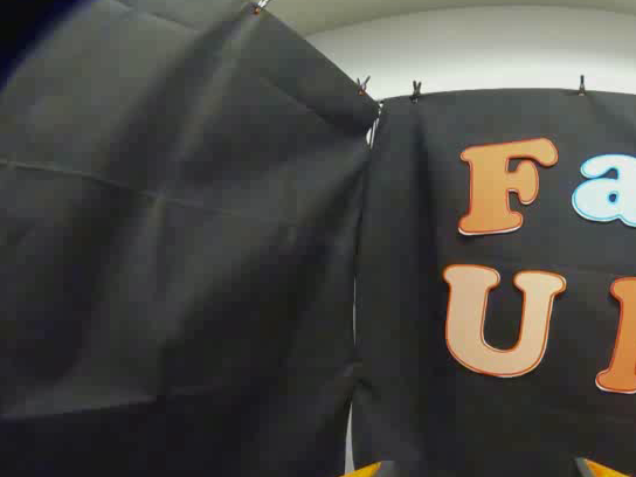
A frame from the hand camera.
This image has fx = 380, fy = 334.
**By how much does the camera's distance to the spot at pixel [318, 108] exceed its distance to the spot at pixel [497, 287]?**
About 22.8 centimeters.

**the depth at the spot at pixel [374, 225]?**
About 113.1 centimeters.

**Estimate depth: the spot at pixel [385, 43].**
About 138.4 centimeters.

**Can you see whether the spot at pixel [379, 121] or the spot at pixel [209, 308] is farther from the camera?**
The spot at pixel [379, 121].

